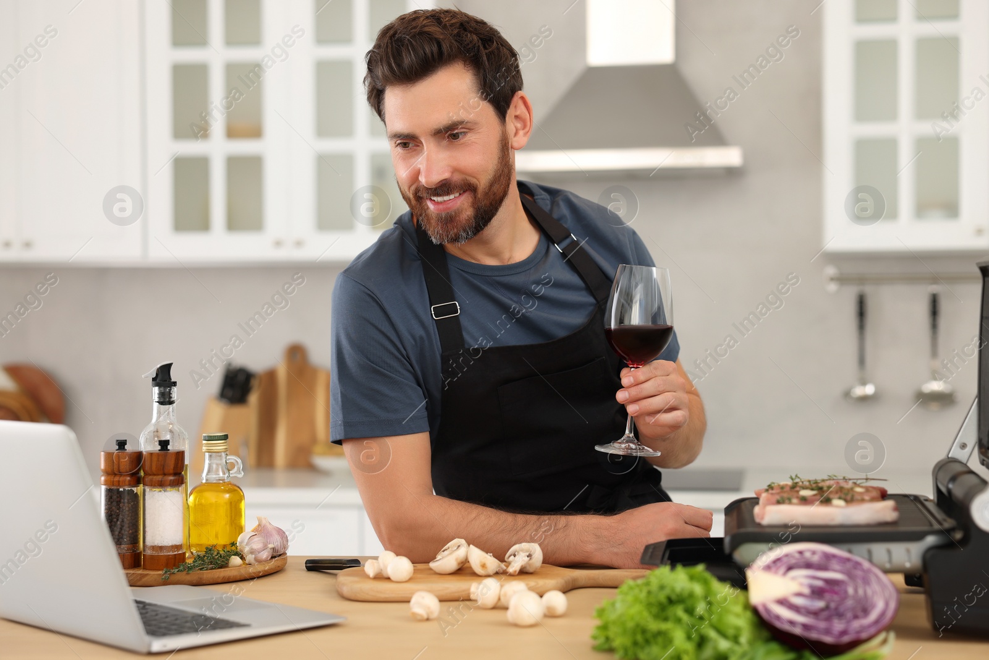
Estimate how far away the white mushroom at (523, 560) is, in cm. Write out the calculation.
Edges: (504, 558), (542, 558)
Actual size ≈ 5.2 cm
Apparent size = 542 - 504 = 38 px
Focal length ≈ 890 px
Distance from the camera = focal length · actual size / apparent size = 890 · 5.2 / 38 = 121.8 cm
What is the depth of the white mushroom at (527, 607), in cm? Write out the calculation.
Edges: (508, 607), (544, 607)
Actual size ≈ 4.1 cm
Apparent size = 544 - 508 = 36 px
Distance from the camera = focal length · actual size / apparent size = 890 · 4.1 / 36 = 101.4 cm
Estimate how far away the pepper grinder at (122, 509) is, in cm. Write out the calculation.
Edges: (123, 434), (123, 566)
Actual size ≈ 18.1 cm
Apparent size = 566 - 434 = 132 px
Distance from the camera = focal length · actual size / apparent size = 890 · 18.1 / 132 = 122.0 cm
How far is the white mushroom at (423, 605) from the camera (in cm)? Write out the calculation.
Edges: (409, 605), (440, 605)
Actual size ≈ 3.6 cm
Apparent size = 440 - 409 = 31 px
Distance from the camera = focal length · actual size / apparent size = 890 · 3.6 / 31 = 103.4 cm
